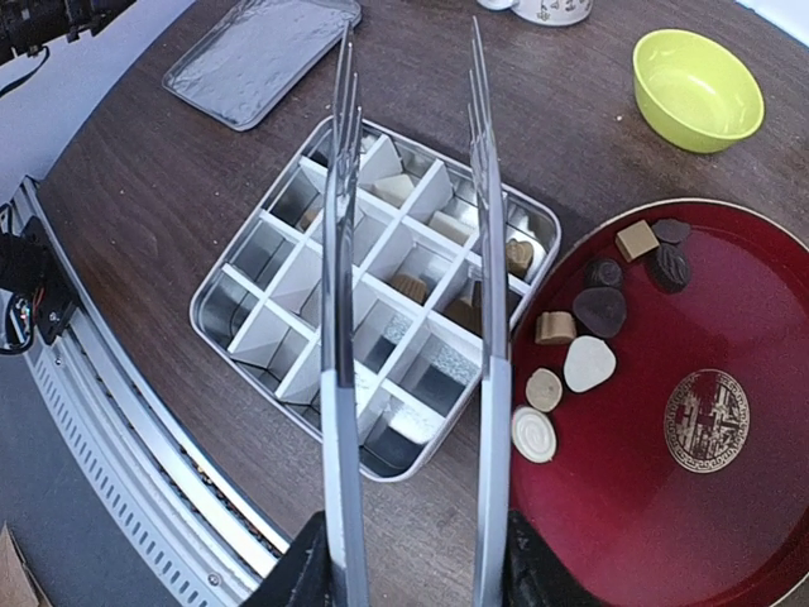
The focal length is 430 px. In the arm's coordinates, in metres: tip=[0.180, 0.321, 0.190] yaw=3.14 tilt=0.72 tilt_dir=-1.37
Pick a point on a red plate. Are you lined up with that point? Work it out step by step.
Red plate: at (650, 531)
Spot straight below the gripper: (466, 463)
Error right in the picture: about 0.122 m
Error up in the picture: about -0.059 m
Picture right, in the arm's axes = (cos(yaw), sin(yaw)) = (cos(3.14), sin(3.14)) = (-1.000, 0.002)
Picture up, in the arm's axes = (-sin(yaw), cos(yaw)) = (-0.002, -1.000)
Move = error right * picture right + error up * picture up = 0.122 * (-1.000, 0.002) + (-0.059) * (-0.002, -1.000) = (-0.122, 0.059) m
Target = tip + move = (0.180, 0.321) + (-0.122, 0.059) = (0.058, 0.380) m
Length of the move = sqrt((-0.122)^2 + 0.059^2) = 0.136 m
Lined up (within 0.02 m)? 0.136 >= 0.02, so no
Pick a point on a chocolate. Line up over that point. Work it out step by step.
Chocolate: at (599, 306)
Spot straight below the gripper: (466, 463)
Error right in the picture: about 0.090 m
Error up in the picture: about 0.092 m
Picture right, in the arm's axes = (cos(yaw), sin(yaw)) = (cos(3.14), sin(3.14)) = (-1.000, 0.002)
Picture up, in the arm's axes = (-sin(yaw), cos(yaw)) = (-0.002, -1.000)
Move = error right * picture right + error up * picture up = 0.090 * (-1.000, 0.002) + 0.092 * (-0.002, -1.000) = (-0.090, -0.092) m
Target = tip + move = (0.180, 0.321) + (-0.090, -0.092) = (0.090, 0.229) m
Length of the move = sqrt((-0.090)^2 + (-0.092)^2) = 0.129 m
Already lined up (within 0.02 m)? 0.129 >= 0.02, so no
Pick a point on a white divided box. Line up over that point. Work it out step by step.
White divided box: at (266, 302)
Spot straight below the gripper: (466, 463)
Error right in the picture: about -0.116 m
Error up in the picture: about 0.100 m
Picture right, in the arm's axes = (cos(yaw), sin(yaw)) = (cos(3.14), sin(3.14)) = (-1.000, 0.002)
Picture up, in the arm's axes = (-sin(yaw), cos(yaw)) = (-0.002, -1.000)
Move = error right * picture right + error up * picture up = -0.116 * (-1.000, 0.002) + 0.100 * (-0.002, -1.000) = (0.116, -0.100) m
Target = tip + move = (0.180, 0.321) + (0.116, -0.100) = (0.296, 0.221) m
Length of the move = sqrt(0.116^2 + (-0.100)^2) = 0.153 m
Already lined up (within 0.02 m)? 0.153 >= 0.02, so no
